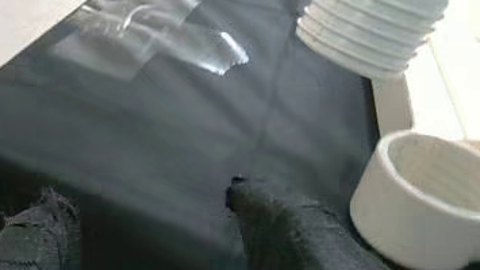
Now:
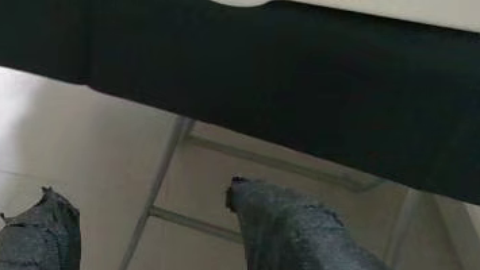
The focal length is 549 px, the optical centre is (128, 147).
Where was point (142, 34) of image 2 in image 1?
out of view
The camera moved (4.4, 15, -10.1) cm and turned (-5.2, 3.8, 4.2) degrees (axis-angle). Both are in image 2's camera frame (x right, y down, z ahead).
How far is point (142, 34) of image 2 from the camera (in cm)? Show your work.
Match in image 1: out of view, so can't triangulate
Depth by eye ≈ 37.3 cm
